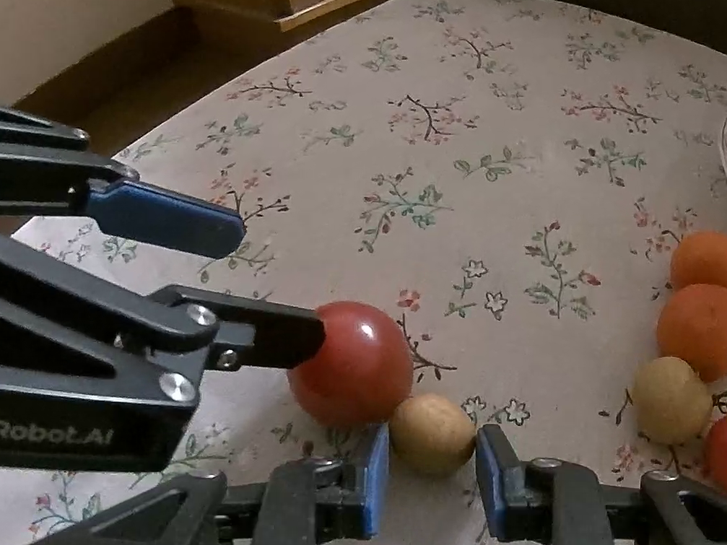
### I want a half-size crop that excludes the round orange fruit located at (704,323). Which half do I discard, left or right?
right

### Sweeping sideways from the photo's centre, which direction gets you to the edge without ever passing the round orange fruit located at (704,323), right or left?
left

